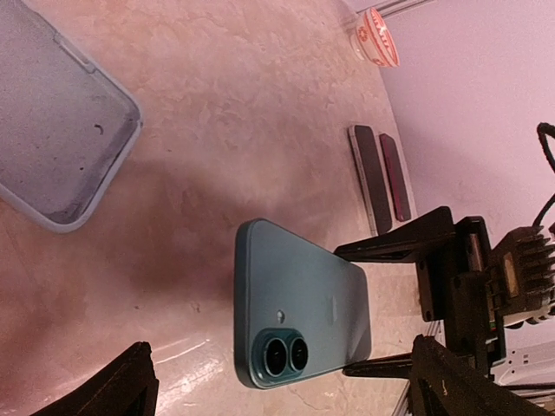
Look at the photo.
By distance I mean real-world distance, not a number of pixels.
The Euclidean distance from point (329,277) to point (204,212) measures 8 centimetres.
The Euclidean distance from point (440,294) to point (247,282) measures 15 centimetres.
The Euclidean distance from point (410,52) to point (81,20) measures 68 centimetres.
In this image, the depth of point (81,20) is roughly 12 centimetres.
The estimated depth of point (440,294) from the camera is 19 centimetres.
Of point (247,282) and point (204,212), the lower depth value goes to point (247,282).
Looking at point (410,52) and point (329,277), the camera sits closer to point (329,277).
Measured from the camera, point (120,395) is 7 centimetres away.
